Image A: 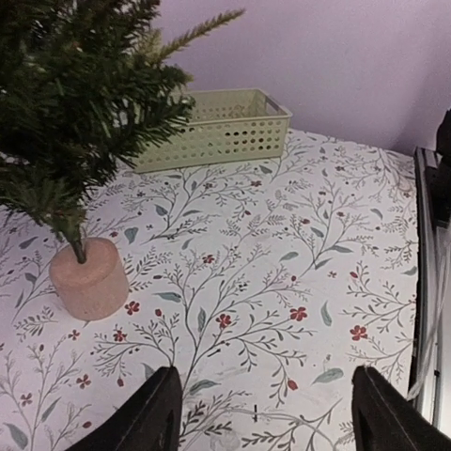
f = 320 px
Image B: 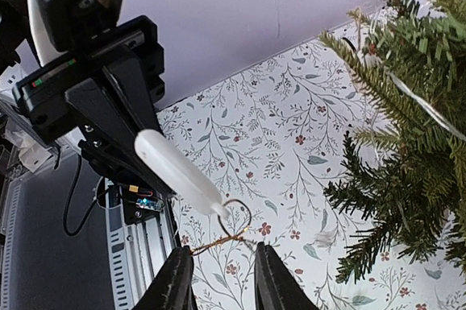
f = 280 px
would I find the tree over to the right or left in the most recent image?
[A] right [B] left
A
